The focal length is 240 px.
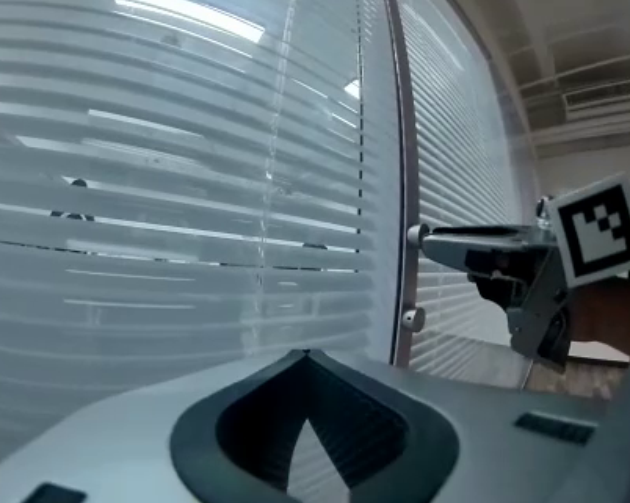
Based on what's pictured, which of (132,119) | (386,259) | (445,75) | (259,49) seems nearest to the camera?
(132,119)

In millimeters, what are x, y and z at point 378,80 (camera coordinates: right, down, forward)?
(86, -225, 265)

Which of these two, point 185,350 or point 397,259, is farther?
point 397,259

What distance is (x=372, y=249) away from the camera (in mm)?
256

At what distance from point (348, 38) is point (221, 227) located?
0.291 metres

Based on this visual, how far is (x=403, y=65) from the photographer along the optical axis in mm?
284

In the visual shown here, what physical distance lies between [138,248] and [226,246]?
0.199ft

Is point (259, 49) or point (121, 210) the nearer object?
point (121, 210)

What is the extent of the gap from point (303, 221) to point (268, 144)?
0.238ft

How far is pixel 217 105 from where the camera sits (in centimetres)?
15.5

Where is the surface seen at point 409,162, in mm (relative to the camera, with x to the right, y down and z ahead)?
(118, -110, 271)

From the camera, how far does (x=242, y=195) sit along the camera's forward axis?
0.173m

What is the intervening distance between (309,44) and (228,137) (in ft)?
0.510

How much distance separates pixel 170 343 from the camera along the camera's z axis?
140mm

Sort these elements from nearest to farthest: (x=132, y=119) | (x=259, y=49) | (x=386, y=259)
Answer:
1. (x=132, y=119)
2. (x=259, y=49)
3. (x=386, y=259)

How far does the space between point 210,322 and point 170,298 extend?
3.4cm

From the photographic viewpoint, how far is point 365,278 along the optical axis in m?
0.252

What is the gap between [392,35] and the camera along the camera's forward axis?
0.928 feet

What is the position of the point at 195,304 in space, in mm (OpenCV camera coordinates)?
(-83, 38, 152)

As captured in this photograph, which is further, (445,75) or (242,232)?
(445,75)

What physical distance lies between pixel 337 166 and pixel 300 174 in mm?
46

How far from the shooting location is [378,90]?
0.265 metres

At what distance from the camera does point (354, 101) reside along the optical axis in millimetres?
242
